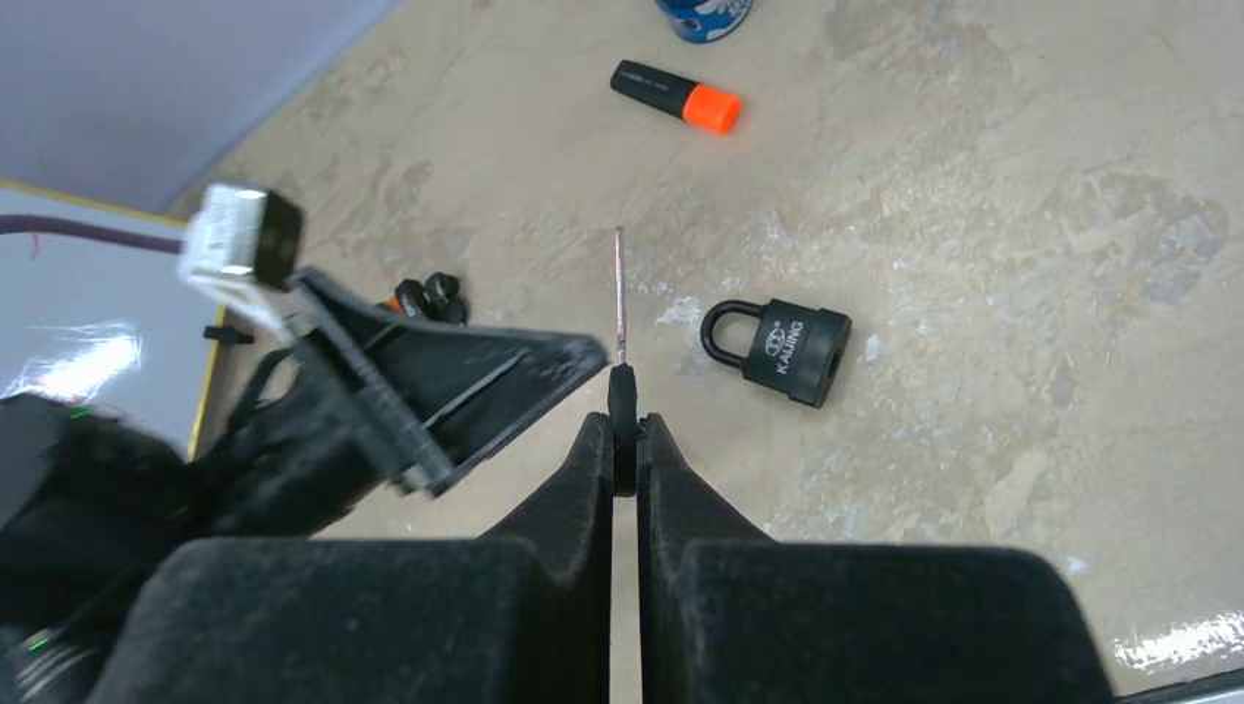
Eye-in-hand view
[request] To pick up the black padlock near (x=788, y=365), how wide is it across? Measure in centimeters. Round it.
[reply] 5 centimeters
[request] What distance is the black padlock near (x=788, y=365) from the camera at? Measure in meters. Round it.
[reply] 0.37 meters
